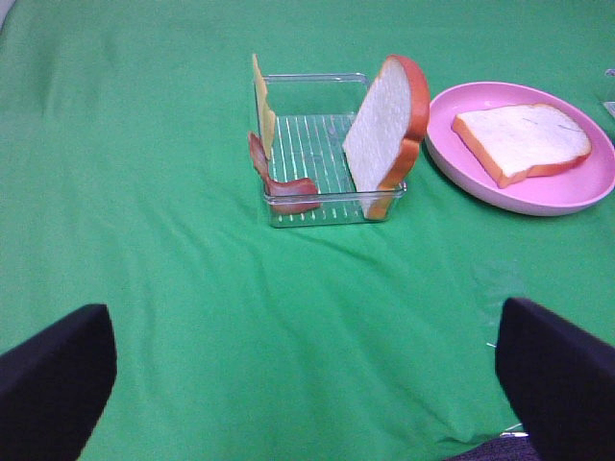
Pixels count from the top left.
Q: How far is it from the surface at (x=29, y=387) over to the surface at (x=559, y=20), in centimetres? Just the number.
A: 90.3
Q: From the camera's point of view, is the surface at (x=29, y=387) more than 6.1 centimeters away?
A: yes
Q: How far from the surface at (x=86, y=135) is the surface at (x=182, y=292), in centimetres? Just the number.
A: 23.5
Q: Along the viewing direction, how far away is the surface at (x=86, y=135), in centimetres? Just the number.
A: 52.7
Q: Is the surface at (x=559, y=20) nearer the camera than the surface at (x=182, y=292) is?
A: no
Q: Please tell me whether the surface at (x=540, y=84) or the surface at (x=456, y=308) is farther from the camera.
A: surface at (x=540, y=84)
Q: Depth to the surface at (x=307, y=58), please. In centimetres, please. Just the number.
A: 66.1
Q: So how far is the surface at (x=307, y=58) from the surface at (x=540, y=84), in centimetres? Just the number.
A: 32.2
